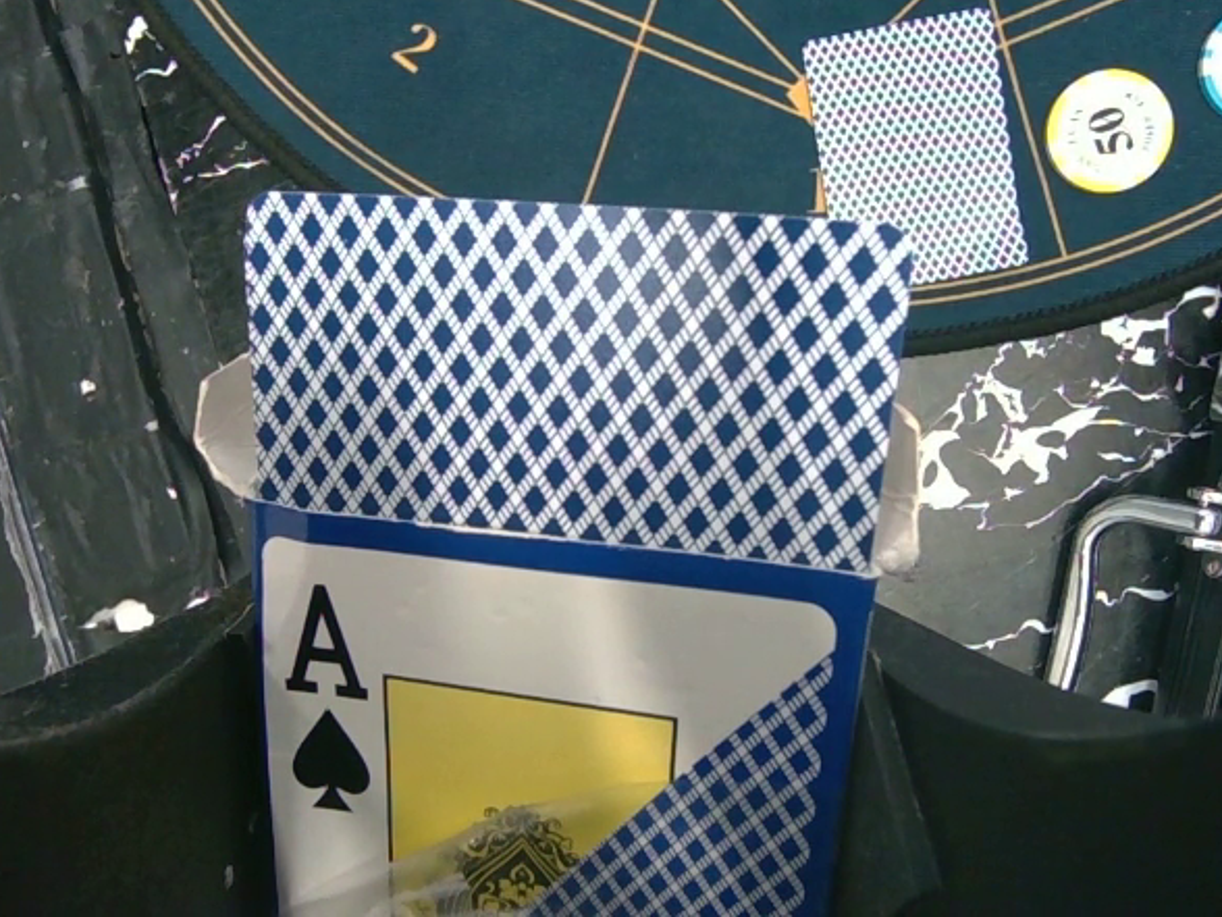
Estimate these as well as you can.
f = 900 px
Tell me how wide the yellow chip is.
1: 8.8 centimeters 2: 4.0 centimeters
2

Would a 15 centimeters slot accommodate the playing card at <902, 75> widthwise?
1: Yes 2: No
1

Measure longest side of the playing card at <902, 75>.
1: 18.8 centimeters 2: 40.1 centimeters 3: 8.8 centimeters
3

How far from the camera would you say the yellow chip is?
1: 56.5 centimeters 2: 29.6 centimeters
2

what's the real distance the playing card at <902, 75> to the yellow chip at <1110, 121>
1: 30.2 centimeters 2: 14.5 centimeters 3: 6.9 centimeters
3

